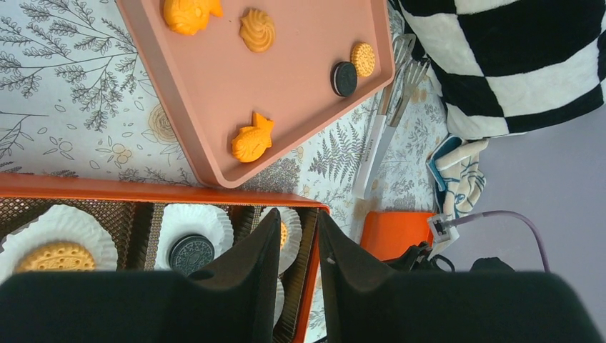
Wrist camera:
Prompt: To get the round orange cookie @ (x=61, y=255) sliding toward the white paper liner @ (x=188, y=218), which side of it do I hit, left or right, camera view?
Response: left

Prompt: Suppose the round orange cookie @ (x=61, y=255) were carried across to the other side of the gripper. Would the gripper then be to the right of it, as the camera sees it?
Response: no

Prompt: If the items were listed from top to bottom as they appear in the image, would the white paper liner come before the fish-shaped cookie @ (x=251, y=142)?
Response: no

Prompt: If the photo were rotated 90 degrees clockwise, which would be further left: the fish-shaped cookie @ (x=251, y=142) or the white paper liner?
Response: the white paper liner

